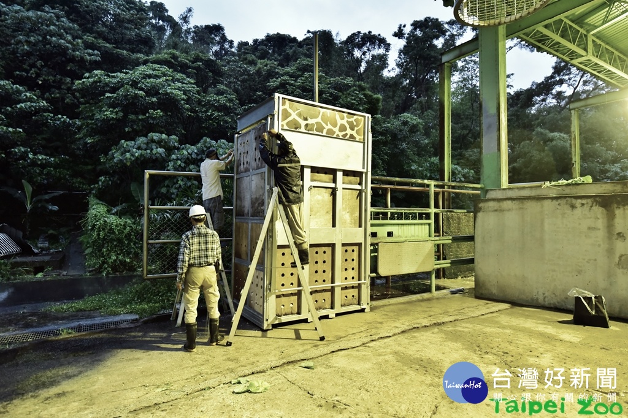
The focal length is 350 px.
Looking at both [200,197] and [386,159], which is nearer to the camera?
[200,197]

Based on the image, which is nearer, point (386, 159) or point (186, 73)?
point (386, 159)

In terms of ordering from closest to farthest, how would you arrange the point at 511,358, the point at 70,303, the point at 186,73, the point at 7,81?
1. the point at 511,358
2. the point at 70,303
3. the point at 7,81
4. the point at 186,73

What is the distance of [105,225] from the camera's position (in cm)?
955

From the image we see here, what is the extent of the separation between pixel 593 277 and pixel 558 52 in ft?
25.8

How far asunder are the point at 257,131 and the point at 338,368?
10.6ft

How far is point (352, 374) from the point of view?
3.24m

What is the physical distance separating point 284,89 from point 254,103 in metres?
2.20

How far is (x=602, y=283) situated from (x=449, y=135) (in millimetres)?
5258

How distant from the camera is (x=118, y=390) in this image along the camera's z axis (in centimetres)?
292

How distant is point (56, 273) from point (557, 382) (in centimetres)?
1151

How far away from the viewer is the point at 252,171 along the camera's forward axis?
5039 millimetres

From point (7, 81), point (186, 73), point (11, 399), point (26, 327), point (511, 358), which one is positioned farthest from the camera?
point (186, 73)

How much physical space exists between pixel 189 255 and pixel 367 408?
245 centimetres

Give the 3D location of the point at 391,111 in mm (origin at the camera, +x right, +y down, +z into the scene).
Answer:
(6182, -7795, 27734)

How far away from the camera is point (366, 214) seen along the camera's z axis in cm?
546

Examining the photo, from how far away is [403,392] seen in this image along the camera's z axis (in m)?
2.92

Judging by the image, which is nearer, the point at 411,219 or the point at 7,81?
the point at 411,219

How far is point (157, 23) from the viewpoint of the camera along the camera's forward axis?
3697cm

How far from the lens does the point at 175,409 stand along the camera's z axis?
2629mm

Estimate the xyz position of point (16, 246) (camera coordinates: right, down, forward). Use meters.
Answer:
(-8.96, 1.14, 10.50)

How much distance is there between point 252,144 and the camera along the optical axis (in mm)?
5105

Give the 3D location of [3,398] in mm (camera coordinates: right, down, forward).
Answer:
(-2523, 1539, 2832)
